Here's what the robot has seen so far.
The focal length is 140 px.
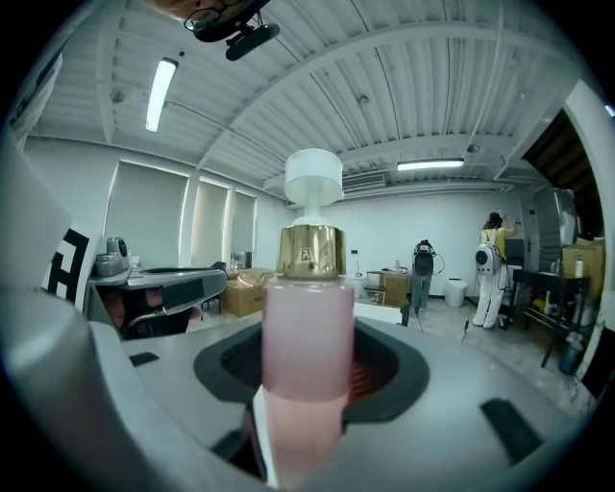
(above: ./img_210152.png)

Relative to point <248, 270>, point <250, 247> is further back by 1.28 meters.
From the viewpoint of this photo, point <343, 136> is 2.06 meters away.
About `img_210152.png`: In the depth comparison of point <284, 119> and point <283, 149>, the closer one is point <284, 119>.
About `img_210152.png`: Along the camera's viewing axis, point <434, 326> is 1.63 meters out.
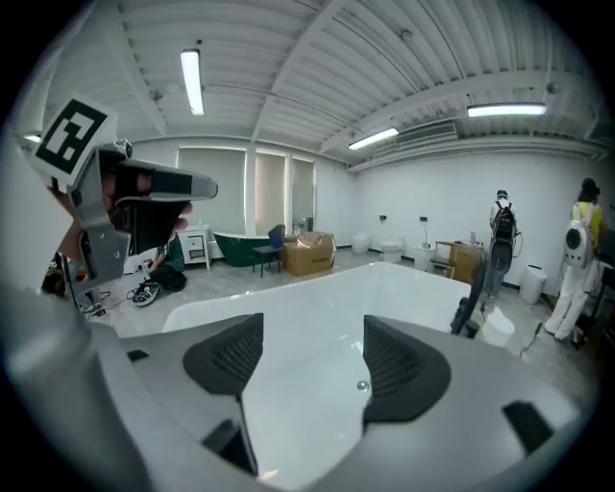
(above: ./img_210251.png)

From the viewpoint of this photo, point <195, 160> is 2.47 meters away.
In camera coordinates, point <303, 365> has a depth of 0.68 meters.
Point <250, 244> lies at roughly 2.71 meters from the camera.
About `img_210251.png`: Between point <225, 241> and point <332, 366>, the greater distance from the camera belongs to point <225, 241>.
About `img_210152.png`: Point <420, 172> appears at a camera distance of 2.72 meters.
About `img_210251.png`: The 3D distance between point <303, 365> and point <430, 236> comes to 3.70 meters.
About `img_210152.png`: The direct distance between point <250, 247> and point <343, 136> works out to 3.56 meters.
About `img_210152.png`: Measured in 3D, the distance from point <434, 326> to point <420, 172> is 3.24 meters.
